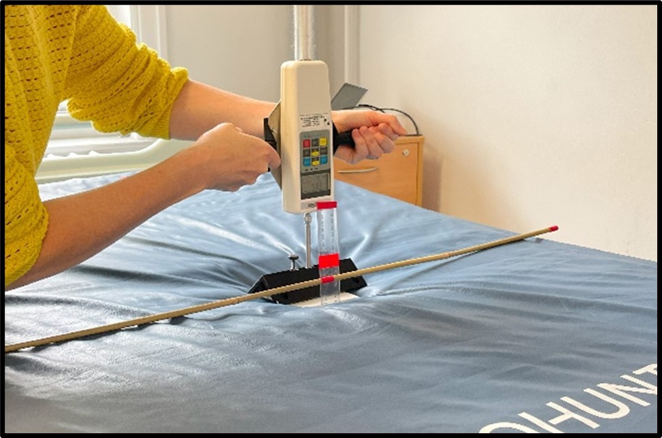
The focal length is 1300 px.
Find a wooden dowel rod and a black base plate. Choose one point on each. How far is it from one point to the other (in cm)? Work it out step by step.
Wooden dowel rod: at (262, 295), depth ≈ 185.3 cm
Black base plate: at (304, 277), depth ≈ 193.6 cm
Difference in the image plane ≈ 6.2 cm
Depth difference = 193.6 - 185.3 = 8.3 cm
Distance = sqrt(difference in the image plane^2 + depth difference^2) = sqrt(6.2^2 + 8.3^2) = 10.4 cm
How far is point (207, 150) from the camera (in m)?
1.674
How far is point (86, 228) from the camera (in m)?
1.561
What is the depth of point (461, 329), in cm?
170.3
